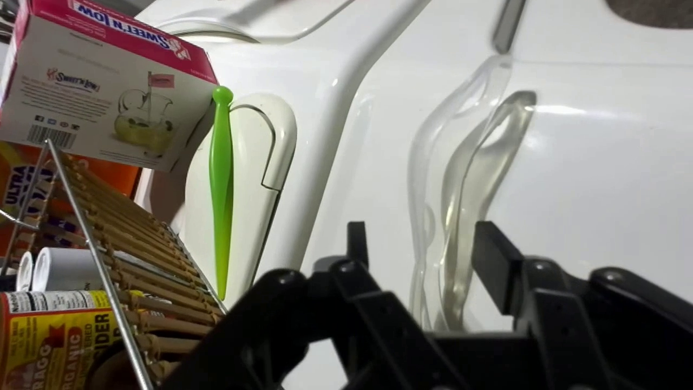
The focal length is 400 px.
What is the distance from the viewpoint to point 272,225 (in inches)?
11.86

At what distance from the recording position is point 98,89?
0.34 meters

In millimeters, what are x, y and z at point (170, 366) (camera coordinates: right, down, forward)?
(-86, 81, 190)

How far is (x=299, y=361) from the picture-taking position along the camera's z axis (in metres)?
0.12

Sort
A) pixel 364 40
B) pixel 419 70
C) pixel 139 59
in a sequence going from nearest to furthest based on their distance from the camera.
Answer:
pixel 419 70 → pixel 364 40 → pixel 139 59

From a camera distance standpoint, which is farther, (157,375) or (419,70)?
(419,70)

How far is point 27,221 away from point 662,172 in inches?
18.13

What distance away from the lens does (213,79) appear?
1.280 ft

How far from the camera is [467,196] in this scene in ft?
0.66

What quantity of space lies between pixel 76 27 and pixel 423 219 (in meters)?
0.30

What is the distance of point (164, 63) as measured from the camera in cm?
35.2

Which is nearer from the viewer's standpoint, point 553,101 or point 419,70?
point 553,101

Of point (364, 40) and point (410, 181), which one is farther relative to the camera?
point (364, 40)

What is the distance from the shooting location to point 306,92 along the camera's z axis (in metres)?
0.30

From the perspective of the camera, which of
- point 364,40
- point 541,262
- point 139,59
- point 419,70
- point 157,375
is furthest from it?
point 139,59

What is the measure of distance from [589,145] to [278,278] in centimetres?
14.2

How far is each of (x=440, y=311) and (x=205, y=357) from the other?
0.462 feet

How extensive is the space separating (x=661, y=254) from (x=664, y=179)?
0.093 feet

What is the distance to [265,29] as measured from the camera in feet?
1.30

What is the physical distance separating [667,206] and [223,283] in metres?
0.28

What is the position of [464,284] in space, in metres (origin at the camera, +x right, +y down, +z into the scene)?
(0.057, 0.043, 0.195)

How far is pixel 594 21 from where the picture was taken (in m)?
0.22

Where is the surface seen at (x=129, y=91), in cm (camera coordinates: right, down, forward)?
(-19.4, -9.4, 35.1)
